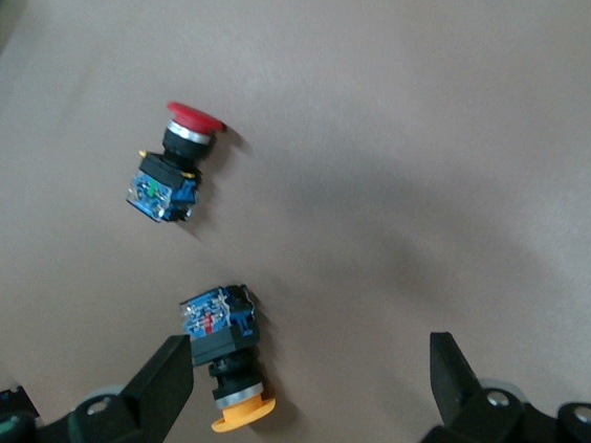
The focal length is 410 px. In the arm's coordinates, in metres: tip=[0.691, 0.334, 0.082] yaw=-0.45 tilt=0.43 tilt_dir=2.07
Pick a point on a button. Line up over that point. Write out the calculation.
Button: at (226, 359)
Spot straight below the gripper: (368, 309)
Offset right in the image ~ -0.082 m
Offset up in the image ~ -0.028 m
Image right, in the arm's axes = (cos(yaw), sin(yaw)) = (cos(-0.45), sin(-0.45)) = (0.900, -0.435)
Image up, in the arm's axes = (-sin(yaw), cos(yaw)) = (0.435, 0.900)
Move = offset right * image right + offset up * image up = -0.082 * (0.900, -0.435) + (-0.028) * (0.435, 0.900) = (-0.086, 0.010) m
New position = tip + move = (0.691, 0.334) + (-0.086, 0.010) = (0.605, 0.344) m
Length of the move = sqrt((-0.086)**2 + 0.010**2) = 0.087 m
Already lined up (within 0.02 m)? 0.087 >= 0.02, so no
